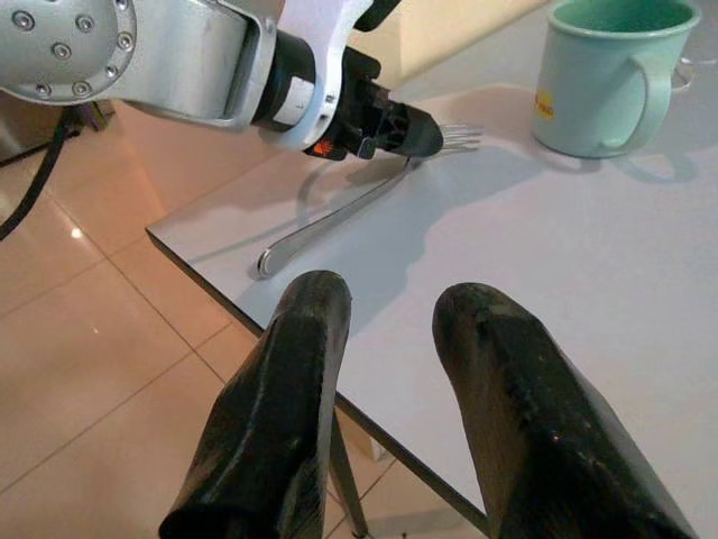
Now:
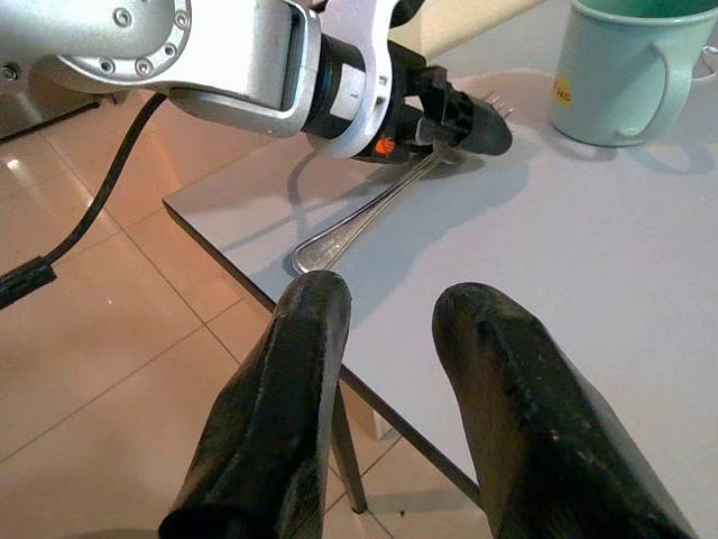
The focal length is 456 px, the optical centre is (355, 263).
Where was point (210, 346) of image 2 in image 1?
[199, 372]
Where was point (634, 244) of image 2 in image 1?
[625, 254]
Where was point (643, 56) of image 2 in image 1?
[622, 69]
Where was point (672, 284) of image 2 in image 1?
[666, 294]
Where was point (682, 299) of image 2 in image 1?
[678, 308]
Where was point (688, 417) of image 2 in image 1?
[694, 431]
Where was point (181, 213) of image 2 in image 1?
[165, 241]
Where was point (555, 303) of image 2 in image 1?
[551, 319]
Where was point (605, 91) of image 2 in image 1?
[586, 104]
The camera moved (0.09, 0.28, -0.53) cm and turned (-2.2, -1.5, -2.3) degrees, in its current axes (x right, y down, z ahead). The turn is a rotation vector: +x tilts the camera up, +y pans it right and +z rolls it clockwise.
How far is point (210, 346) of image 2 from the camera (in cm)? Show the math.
Match in image 1: (199, 372)
Lens distortion: small
Without the rotation = (199, 372) rotated by (2.2, 1.5, 2.3) degrees = (210, 347)
Shift in y = 347 - 346 = 1 px, too small to triangulate
Depth by eye ≈ 104.2 cm
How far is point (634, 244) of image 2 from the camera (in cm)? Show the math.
Match in image 1: (625, 254)
Lens distortion: small
Without the rotation = (625, 254) rotated by (2.2, 1.5, 2.3) degrees = (642, 247)
Shift in x = 642 - 634 = 8 px, too small to triangulate
Depth by eye ≈ 24.3 cm
